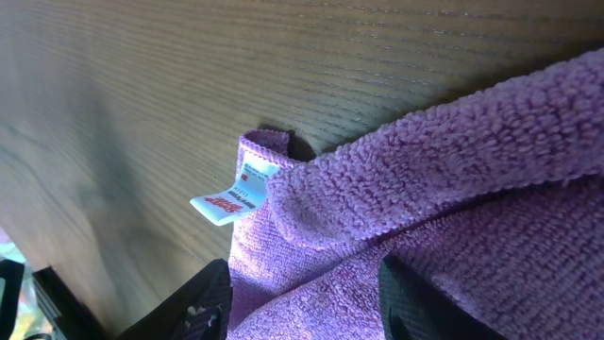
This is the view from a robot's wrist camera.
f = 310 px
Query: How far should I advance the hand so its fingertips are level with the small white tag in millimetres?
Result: 39 mm
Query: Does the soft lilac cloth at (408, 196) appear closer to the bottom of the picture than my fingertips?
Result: no
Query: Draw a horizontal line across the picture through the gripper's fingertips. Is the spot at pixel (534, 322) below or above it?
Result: below
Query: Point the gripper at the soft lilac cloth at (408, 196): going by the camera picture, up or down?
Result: up
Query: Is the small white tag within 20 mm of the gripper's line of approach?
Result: no
